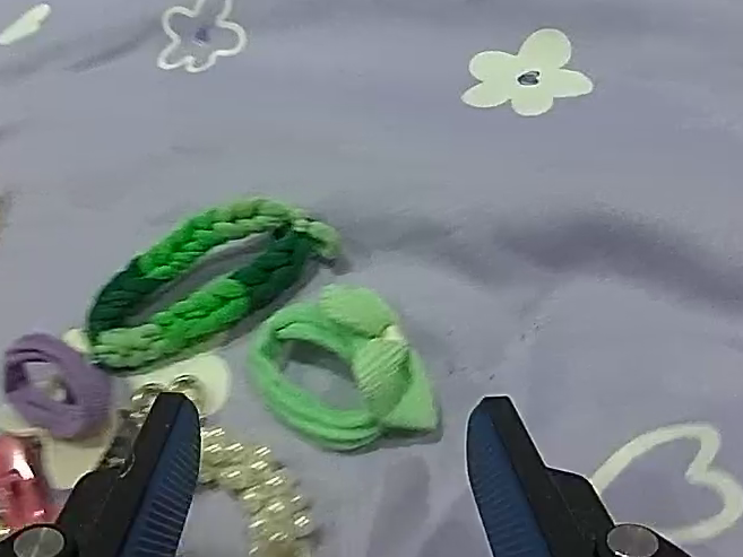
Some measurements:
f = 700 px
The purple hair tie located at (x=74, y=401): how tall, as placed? About 2.2 cm.
